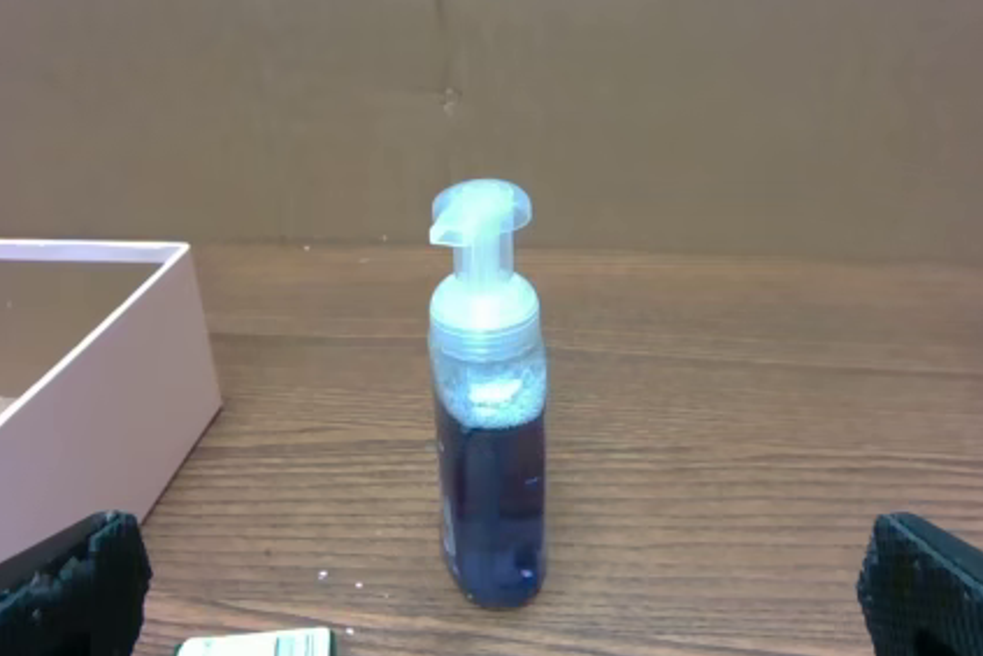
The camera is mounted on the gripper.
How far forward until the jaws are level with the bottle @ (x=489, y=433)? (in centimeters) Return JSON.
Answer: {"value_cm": 14.8}
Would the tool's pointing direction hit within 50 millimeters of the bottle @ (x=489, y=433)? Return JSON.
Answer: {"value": false}
